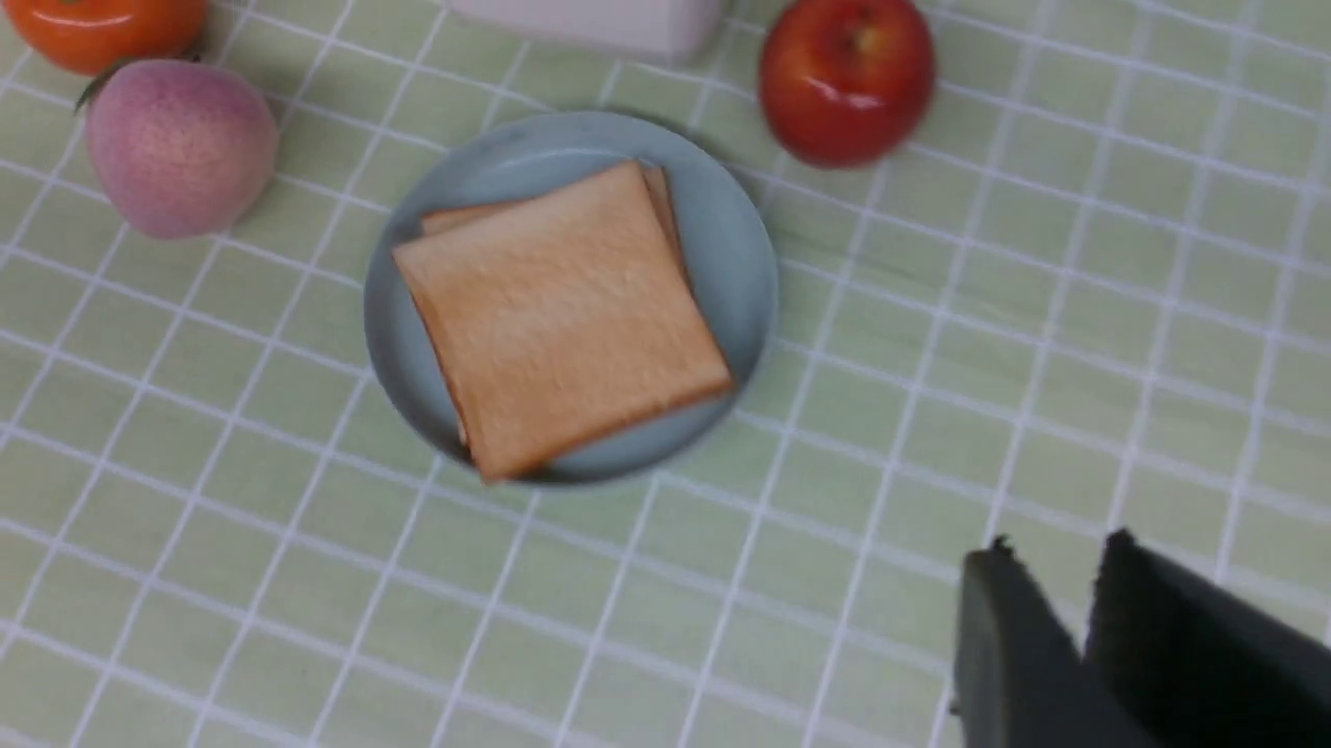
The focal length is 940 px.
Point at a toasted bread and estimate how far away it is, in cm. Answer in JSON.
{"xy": [566, 325], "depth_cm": 40.3}
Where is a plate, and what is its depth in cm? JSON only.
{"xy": [547, 149], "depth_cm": 45.5}
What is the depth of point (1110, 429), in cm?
41.3
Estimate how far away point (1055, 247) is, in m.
0.439
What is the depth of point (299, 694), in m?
0.401
